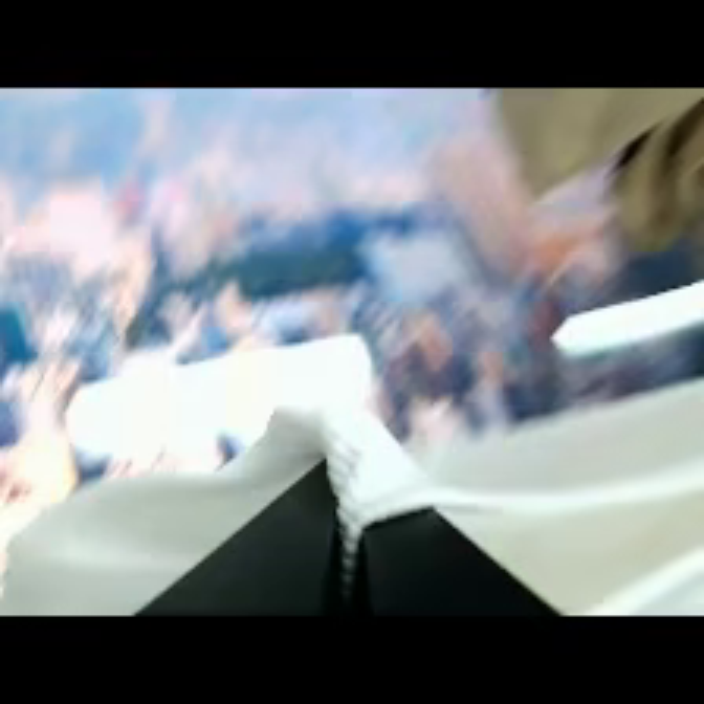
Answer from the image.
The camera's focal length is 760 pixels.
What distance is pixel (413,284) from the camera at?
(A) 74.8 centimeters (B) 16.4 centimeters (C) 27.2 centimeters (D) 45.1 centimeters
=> A
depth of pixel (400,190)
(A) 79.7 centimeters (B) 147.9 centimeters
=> A
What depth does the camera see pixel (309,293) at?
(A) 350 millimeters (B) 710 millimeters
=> B
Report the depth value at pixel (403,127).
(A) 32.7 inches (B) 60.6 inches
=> A
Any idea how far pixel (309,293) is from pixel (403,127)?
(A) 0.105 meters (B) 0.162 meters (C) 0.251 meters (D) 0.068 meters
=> C
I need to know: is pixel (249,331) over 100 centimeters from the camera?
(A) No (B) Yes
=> A
